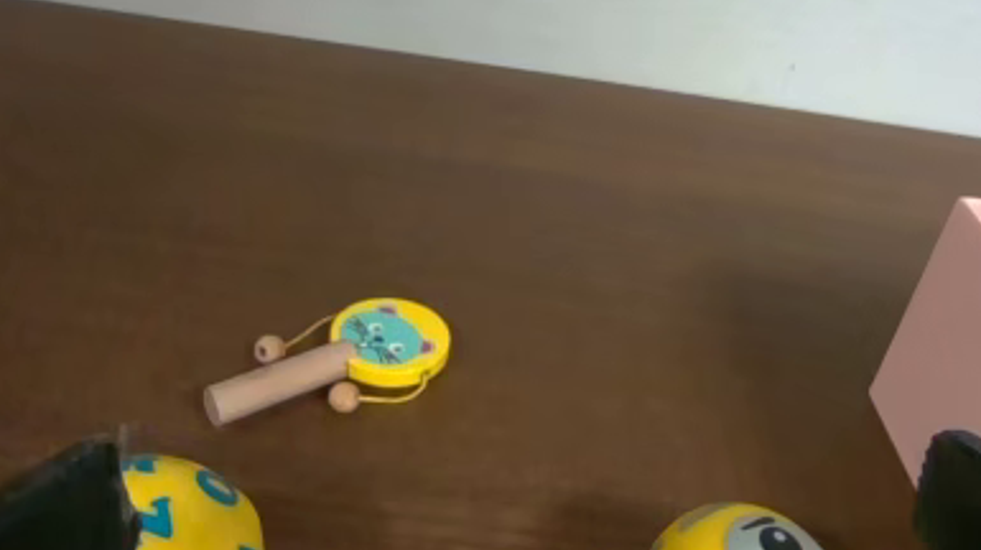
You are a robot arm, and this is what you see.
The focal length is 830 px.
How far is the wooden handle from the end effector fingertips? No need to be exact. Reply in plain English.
236 millimeters away.
